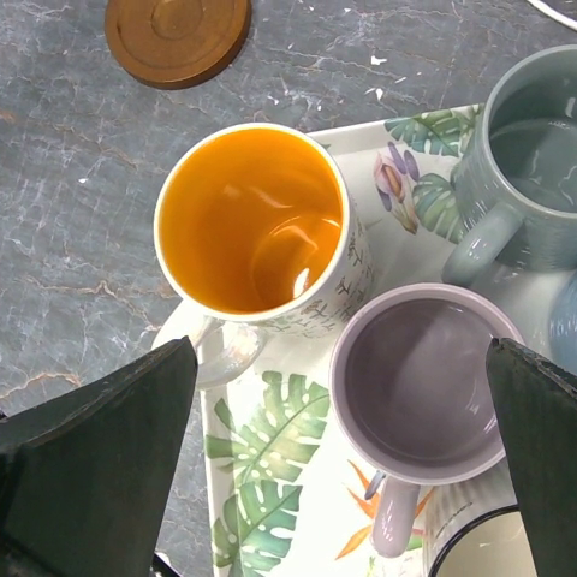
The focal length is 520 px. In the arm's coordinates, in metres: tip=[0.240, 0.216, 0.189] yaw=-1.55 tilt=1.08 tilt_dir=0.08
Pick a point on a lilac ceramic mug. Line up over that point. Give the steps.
Lilac ceramic mug: pixel (409, 385)
Going straight down, the gripper lands at: (376, 368)
Gap right in the image ≈ 0.019 m
Gap up in the image ≈ -0.010 m
Image right, in the arm's axes = (cos(yaw), sin(yaw)) = (cos(-1.55), sin(-1.55)) = (0.021, -1.000)
Image up, in the arm's axes = (-sin(yaw), cos(yaw)) = (1.000, 0.021)
Move = gap right × image right + gap up × image up = 0.019 × (0.021, -1.000) + (-0.010) × (1.000, 0.021) = (-0.010, -0.019) m
New position = tip + move = (0.240, 0.216) + (-0.010, -0.019) = (0.230, 0.197) m
Distance to move = √((-0.010)² + (-0.019)²) = 0.021 m
Lined up already (within 0.02 m)? 0.021 ≥ 0.02, so no
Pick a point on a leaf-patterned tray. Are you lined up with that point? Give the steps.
Leaf-patterned tray: pixel (289, 474)
Going straight down, the gripper lands at: (376, 368)
Gap right in the image ≈ -0.055 m
Gap up in the image ≈ -0.064 m
Image right, in the arm's axes = (cos(yaw), sin(yaw)) = (cos(-1.55), sin(-1.55)) = (0.021, -1.000)
Image up, in the arm's axes = (-sin(yaw), cos(yaw)) = (1.000, 0.021)
Move = gap right × image right + gap up × image up = -0.055 × (0.021, -1.000) + (-0.064) × (1.000, 0.021) = (-0.065, 0.054) m
New position = tip + move = (0.240, 0.216) + (-0.065, 0.054) = (0.175, 0.270) m
Distance to move = √((-0.065)² + 0.054²) = 0.085 m
Lined up (within 0.02 m)? 0.085 ≥ 0.02, so no
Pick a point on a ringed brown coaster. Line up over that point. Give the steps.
Ringed brown coaster: pixel (176, 39)
Going straight down, the gripper lands at: (376, 368)
Gap right in the image ≈ -0.142 m
Gap up in the image ≈ 0.237 m
Image right, in the arm's axes = (cos(yaw), sin(yaw)) = (cos(-1.55), sin(-1.55)) = (0.021, -1.000)
Image up, in the arm's axes = (-sin(yaw), cos(yaw)) = (1.000, 0.021)
Move = gap right × image right + gap up × image up = -0.142 × (0.021, -1.000) + 0.237 × (1.000, 0.021) = (0.234, 0.147) m
New position = tip + move = (0.240, 0.216) + (0.234, 0.147) = (0.474, 0.363) m
Distance to move = √(0.234² + 0.147²) = 0.276 m
Lined up already (within 0.02 m)? 0.276 ≥ 0.02, so no
